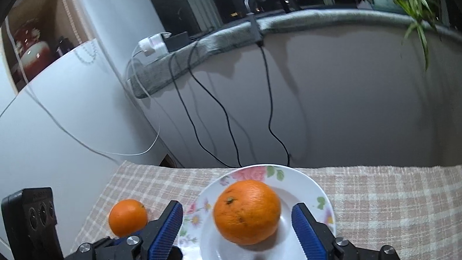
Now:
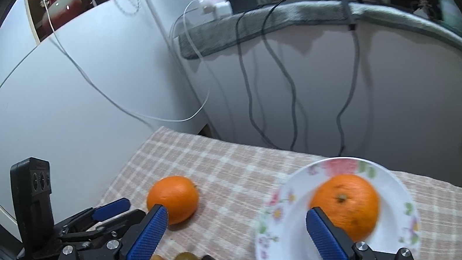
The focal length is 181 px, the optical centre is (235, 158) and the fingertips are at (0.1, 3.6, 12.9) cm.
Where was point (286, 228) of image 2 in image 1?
[203, 231]
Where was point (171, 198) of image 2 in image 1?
[125, 216]
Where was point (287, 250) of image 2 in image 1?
[204, 248]
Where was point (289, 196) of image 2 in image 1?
[205, 205]
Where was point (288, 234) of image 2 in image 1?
[205, 235]
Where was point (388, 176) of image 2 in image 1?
[297, 175]
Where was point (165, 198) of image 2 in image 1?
[120, 217]
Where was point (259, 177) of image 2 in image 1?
[192, 194]
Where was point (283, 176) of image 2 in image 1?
[204, 189]
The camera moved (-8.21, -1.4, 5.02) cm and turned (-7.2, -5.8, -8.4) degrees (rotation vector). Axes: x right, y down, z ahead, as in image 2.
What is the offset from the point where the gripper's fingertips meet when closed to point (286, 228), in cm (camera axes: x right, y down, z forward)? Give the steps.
Match in image 1: (203, 231)
Lens distortion: too large to triangulate
Depth by eye ≈ 17.5 cm
Right of the camera ≈ 5.3 cm
Down from the camera ≈ 7.4 cm
Offset = (right, down, depth) - fingertips = (5.3, 7.4, 17.5) - (0.1, 3.6, 12.9) = (5.2, 3.8, 4.6) cm
Between the fingers? no
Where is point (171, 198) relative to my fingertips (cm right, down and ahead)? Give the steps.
Match in image 1: (125, 216)
Lens distortion: too large to triangulate
Depth by eye ≈ 20.9 cm
Right of the camera ≈ -7.9 cm
Down from the camera ≈ 5.0 cm
Offset = (right, down, depth) - fingertips = (-7.9, 5.0, 20.9) - (0.1, 3.6, 12.9) = (-8.0, 1.4, 8.0) cm
Between the fingers? no
